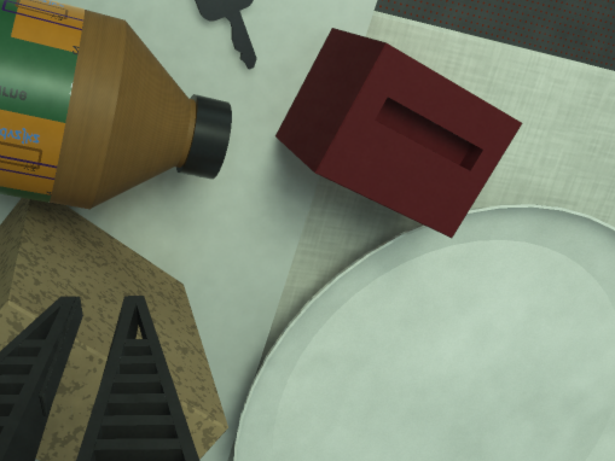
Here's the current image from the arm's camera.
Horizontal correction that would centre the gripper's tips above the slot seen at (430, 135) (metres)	0.123
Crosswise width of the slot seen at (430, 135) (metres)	0.009
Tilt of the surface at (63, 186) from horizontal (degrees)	37
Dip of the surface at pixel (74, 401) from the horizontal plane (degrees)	0
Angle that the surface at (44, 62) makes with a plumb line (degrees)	59
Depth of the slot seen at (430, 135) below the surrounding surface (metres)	0.008
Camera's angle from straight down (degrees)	28
